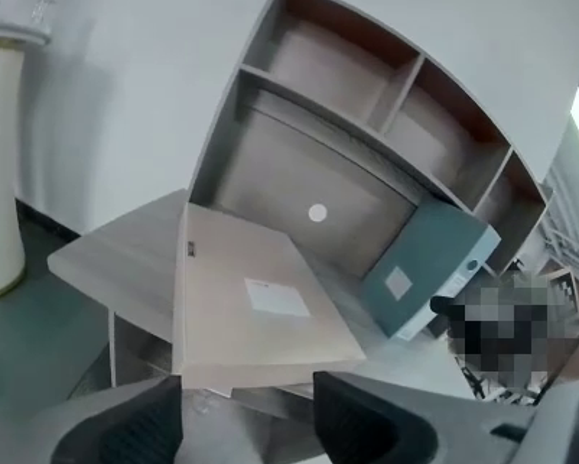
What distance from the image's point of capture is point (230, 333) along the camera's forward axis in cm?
18.2

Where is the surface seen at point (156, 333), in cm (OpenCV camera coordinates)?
(-14.5, 11.0, 19.5)

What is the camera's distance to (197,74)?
49.2cm

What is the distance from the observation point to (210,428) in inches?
22.99

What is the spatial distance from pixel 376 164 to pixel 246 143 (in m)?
0.34

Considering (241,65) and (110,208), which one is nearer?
(241,65)

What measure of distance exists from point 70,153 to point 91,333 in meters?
0.63

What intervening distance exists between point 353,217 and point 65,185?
1013 mm

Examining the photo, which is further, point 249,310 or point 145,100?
point 145,100

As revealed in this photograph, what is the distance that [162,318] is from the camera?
0.21 metres

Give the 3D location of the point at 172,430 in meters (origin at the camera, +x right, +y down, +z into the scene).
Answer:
(-0.045, 0.080, 0.058)

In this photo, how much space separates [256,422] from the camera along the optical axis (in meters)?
0.71

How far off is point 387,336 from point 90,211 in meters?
1.02

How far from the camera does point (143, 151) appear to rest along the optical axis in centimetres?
55.2

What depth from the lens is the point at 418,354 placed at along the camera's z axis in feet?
1.56

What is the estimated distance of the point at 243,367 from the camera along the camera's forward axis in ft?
0.53

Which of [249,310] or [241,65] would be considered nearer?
[249,310]

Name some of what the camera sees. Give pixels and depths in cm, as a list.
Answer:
- box (253,308): 23.0 cm
